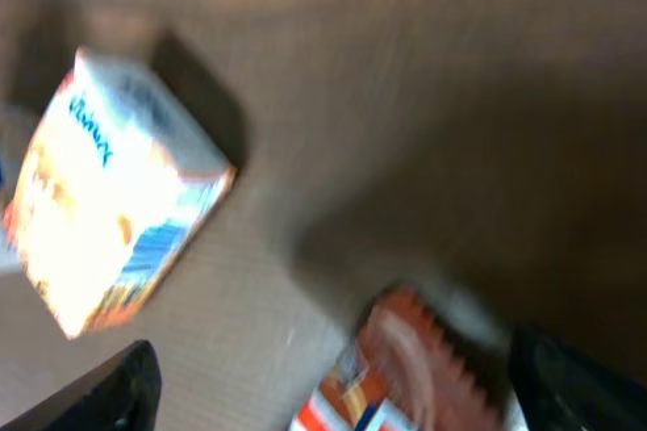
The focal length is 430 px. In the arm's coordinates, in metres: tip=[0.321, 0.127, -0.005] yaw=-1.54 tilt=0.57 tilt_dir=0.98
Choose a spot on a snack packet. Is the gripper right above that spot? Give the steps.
Snack packet: pixel (125, 180)
Spot straight below the gripper: (357, 345)
Gap right in the image ≈ -0.053 m
Gap up in the image ≈ 0.042 m
Image right, in the arm's axes = (cos(yaw), sin(yaw)) = (cos(-1.54), sin(-1.54)) = (0.031, -1.000)
Image up, in the arm's axes = (-sin(yaw), cos(yaw)) = (1.000, 0.031)
Move = gap right * image right + gap up * image up = -0.053 * (0.031, -1.000) + 0.042 * (1.000, 0.031) = (0.040, 0.054) m
Goal = tip + move = (0.321, 0.127) + (0.040, 0.054) = (0.361, 0.181) m
Length of the move = sqrt(0.040^2 + 0.054^2) = 0.067 m
Lined up (within 0.02 m)? 0.067 >= 0.02, so no
